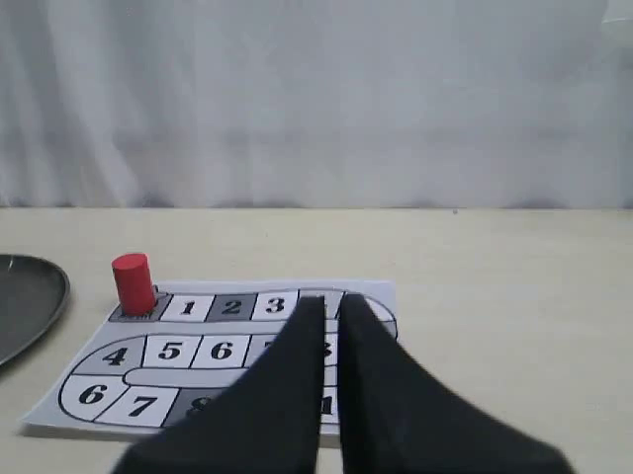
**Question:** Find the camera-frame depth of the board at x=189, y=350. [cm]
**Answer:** Close to 45.1 cm.

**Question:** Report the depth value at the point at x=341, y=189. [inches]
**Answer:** Depth: 28.4 in.

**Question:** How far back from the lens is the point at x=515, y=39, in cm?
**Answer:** It's about 61.3 cm away.

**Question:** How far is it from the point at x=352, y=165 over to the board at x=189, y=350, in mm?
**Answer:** It's about 363 mm.

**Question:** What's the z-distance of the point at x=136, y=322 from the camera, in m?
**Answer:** Close to 0.493 m.

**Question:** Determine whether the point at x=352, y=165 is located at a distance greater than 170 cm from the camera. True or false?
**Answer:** False.

